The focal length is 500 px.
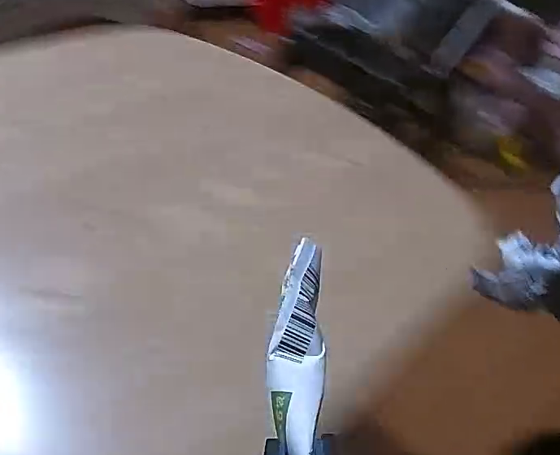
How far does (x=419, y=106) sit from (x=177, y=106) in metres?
1.049

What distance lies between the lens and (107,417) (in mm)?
190

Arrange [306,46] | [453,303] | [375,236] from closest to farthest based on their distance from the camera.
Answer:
[453,303] → [375,236] → [306,46]

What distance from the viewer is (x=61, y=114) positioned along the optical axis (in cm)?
38.7

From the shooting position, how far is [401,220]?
0.349 meters

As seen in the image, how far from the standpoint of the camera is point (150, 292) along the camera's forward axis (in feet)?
0.822

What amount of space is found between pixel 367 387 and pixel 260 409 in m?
0.056

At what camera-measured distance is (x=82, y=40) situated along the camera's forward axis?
54.2 centimetres

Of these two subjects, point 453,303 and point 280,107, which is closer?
point 453,303

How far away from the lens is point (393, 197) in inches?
14.70

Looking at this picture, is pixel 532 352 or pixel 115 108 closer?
pixel 115 108

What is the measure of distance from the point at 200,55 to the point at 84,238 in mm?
335

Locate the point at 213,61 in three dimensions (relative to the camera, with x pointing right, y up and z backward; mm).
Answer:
(-73, 187, -533)

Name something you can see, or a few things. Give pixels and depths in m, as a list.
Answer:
- flat wrapper [301,339]: 0.139 m

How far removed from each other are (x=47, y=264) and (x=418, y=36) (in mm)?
1473

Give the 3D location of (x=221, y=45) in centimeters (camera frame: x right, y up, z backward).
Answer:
(-23.6, 75.3, -194.0)

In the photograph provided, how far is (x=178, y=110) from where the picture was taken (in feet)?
1.378

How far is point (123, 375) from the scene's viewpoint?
8.21 inches
